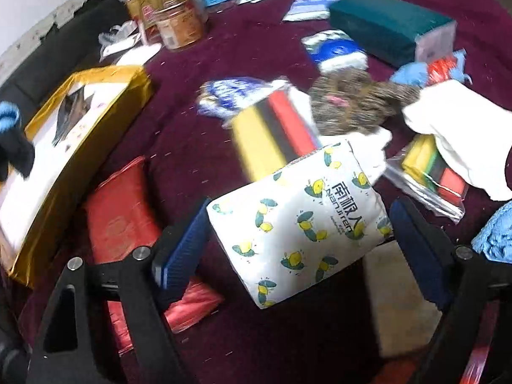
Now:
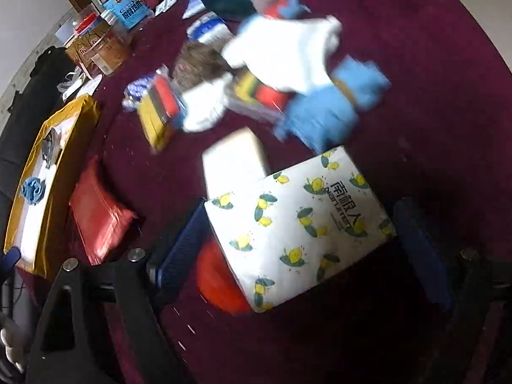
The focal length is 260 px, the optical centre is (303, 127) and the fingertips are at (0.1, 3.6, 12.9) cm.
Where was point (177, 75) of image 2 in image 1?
[321, 107]
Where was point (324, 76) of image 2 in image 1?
[504, 178]
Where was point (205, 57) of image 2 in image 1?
[381, 102]
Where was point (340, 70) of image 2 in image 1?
out of view
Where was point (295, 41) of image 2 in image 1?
[505, 131]
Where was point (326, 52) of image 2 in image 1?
[510, 150]
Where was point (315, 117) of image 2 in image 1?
out of view
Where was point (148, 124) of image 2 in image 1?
[253, 154]
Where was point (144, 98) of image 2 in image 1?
[243, 111]
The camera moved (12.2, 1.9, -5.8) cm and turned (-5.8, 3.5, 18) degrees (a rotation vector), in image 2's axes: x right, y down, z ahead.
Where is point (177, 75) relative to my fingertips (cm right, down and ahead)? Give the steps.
Same point in image 1: (321, 107)
Lens distortion: too large to triangulate
Depth: about 24.2 cm
Right of the camera: about -13.0 cm
Down from the camera: about -5.4 cm
From the fingertips = (right, down, depth) - fingertips = (-13.0, -5.4, 24.2) - (0.1, 3.6, 12.9) = (-13.1, -9.0, 11.3) cm
Is that point where the fingertips would close? no
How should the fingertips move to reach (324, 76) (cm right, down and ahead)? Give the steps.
Same point in image 1: (504, 178)
Lens distortion: too large to triangulate
Depth: about 21.4 cm
Right of the camera = (x - centre x) * depth / focal length = (324 - 303) * 21.4 / 260 = 1.7 cm
Down from the camera = (y - centre y) * depth / focal length = (76 - 127) * 21.4 / 260 = -4.2 cm
From the fingertips = (right, down, depth) - fingertips = (1.7, -4.2, 21.4) - (0.1, 3.6, 12.9) = (1.6, -7.8, 8.5) cm
Is that point where the fingertips would close? no
